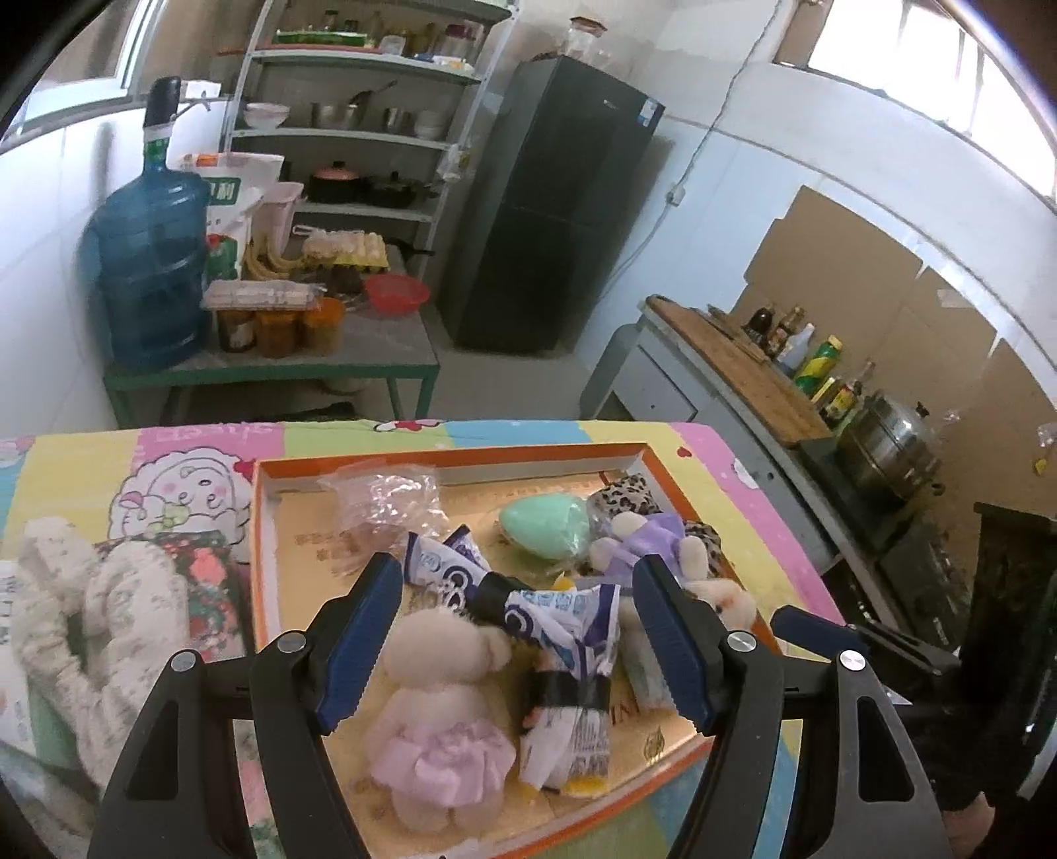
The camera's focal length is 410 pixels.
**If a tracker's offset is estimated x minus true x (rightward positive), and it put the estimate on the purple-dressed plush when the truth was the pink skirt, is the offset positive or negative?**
positive

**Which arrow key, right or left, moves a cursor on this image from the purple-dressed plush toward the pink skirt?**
left

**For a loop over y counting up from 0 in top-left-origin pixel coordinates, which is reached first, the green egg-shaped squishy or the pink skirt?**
the green egg-shaped squishy

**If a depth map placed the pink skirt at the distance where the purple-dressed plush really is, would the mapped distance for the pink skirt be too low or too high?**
too high

